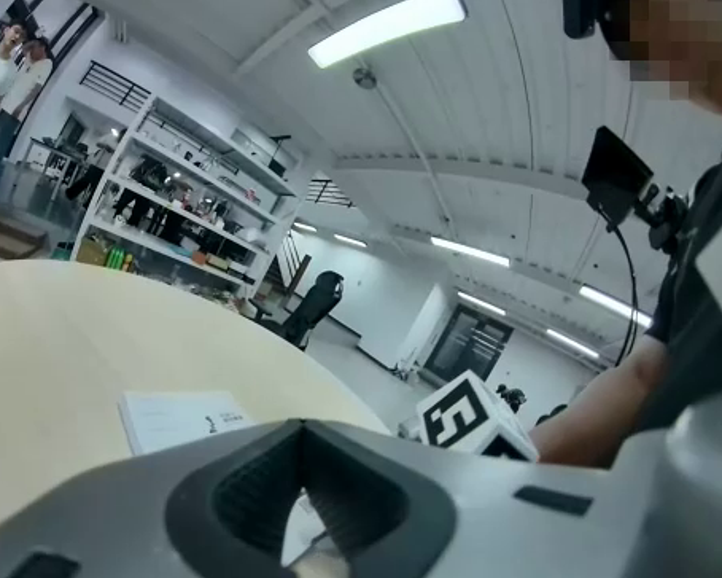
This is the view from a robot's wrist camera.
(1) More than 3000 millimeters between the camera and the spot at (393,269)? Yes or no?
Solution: Yes.
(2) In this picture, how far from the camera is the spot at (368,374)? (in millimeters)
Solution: 4417
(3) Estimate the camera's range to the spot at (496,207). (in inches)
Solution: 113.9
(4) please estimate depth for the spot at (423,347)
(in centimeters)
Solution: 558.3
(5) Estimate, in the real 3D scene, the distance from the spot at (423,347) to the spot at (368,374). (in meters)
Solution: 1.782
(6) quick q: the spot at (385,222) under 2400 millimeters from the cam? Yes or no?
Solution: No.
